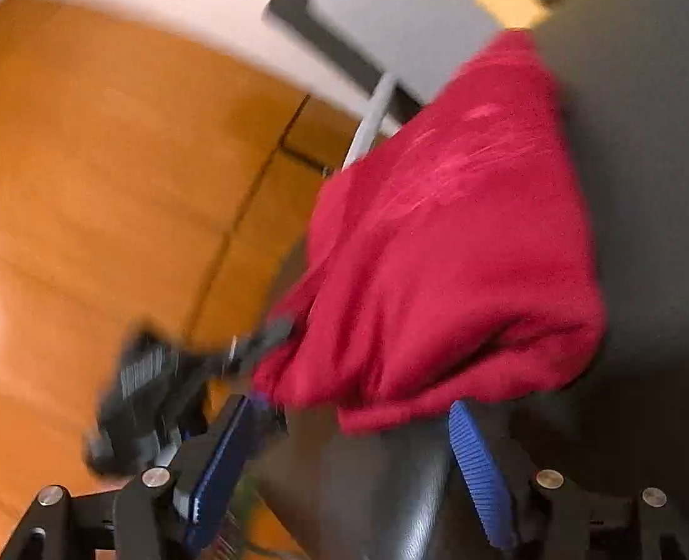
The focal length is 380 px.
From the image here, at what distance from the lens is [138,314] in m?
1.042

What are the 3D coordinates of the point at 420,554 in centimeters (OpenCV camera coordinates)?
(3.7, 13.4, 15.1)

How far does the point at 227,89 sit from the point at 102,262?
33.48 inches

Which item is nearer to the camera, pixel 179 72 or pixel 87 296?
pixel 87 296

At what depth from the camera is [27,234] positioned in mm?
915

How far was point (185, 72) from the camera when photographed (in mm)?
1306

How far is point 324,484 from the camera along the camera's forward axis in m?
0.260

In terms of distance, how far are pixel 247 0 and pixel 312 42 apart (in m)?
0.372

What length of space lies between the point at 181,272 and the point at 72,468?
28.12 inches

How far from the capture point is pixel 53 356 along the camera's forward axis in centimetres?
88.2

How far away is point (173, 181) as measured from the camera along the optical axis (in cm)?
119.8

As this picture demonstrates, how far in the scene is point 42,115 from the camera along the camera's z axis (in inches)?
39.02

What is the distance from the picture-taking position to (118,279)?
103.6 cm

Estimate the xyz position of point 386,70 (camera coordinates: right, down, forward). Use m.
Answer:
(0.127, -0.640, 1.044)

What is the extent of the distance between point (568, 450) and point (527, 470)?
66 millimetres

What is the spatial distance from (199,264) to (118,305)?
0.973 ft

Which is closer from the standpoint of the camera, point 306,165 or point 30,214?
point 30,214

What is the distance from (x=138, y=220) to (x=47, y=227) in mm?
326

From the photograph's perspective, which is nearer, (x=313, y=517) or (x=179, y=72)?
(x=313, y=517)

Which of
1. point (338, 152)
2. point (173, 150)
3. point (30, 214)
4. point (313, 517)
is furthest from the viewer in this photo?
point (338, 152)

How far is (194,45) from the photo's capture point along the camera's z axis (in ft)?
4.437

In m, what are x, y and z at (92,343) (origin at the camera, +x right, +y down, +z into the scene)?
(-0.750, 0.180, 0.952)

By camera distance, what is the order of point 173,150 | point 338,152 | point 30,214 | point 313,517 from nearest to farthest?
point 313,517, point 30,214, point 173,150, point 338,152
